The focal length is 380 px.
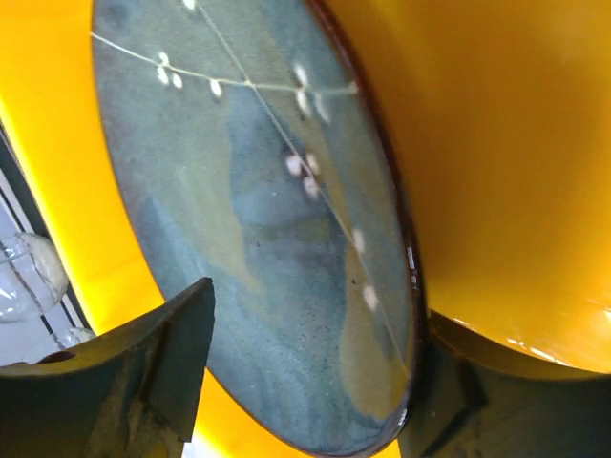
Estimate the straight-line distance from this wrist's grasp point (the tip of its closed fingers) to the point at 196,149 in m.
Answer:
0.076

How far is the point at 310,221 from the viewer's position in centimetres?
12.8

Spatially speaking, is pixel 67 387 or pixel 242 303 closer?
pixel 67 387

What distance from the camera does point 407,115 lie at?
113mm

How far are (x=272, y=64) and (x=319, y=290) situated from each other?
0.076 m

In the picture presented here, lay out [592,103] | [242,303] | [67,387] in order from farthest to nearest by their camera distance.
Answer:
1. [242,303]
2. [592,103]
3. [67,387]

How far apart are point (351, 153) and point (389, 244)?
0.028 m

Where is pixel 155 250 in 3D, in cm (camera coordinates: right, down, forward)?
(-9.6, 1.2, 23.9)

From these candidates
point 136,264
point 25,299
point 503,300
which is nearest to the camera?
point 503,300

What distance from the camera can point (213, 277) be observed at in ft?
0.644

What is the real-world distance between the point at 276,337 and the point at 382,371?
0.184 ft

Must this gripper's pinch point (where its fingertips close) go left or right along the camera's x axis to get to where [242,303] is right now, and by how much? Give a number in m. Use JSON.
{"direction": "left", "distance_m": 0.026}

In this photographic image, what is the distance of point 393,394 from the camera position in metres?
0.115

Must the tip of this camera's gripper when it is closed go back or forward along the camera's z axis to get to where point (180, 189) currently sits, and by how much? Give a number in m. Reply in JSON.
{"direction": "forward", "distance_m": 0.043}

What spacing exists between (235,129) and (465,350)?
0.359 ft

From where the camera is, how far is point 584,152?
88 mm

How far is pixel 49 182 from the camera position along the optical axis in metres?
0.206

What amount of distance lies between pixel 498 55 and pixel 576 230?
4.9 centimetres

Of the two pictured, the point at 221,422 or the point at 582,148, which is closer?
the point at 582,148

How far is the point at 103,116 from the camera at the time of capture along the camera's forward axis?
0.699 feet

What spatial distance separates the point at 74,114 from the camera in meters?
0.203

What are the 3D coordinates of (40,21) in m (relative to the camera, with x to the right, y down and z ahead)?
(-0.126, -0.100, 0.176)

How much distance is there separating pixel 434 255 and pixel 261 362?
0.316ft

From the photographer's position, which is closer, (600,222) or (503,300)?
(600,222)

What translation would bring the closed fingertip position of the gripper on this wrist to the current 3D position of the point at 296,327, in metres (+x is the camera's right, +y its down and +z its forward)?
(0.000, 0.018, 0.000)

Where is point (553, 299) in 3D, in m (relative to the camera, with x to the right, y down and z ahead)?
(0.072, 0.019, 0.107)

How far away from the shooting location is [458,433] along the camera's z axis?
0.070 meters
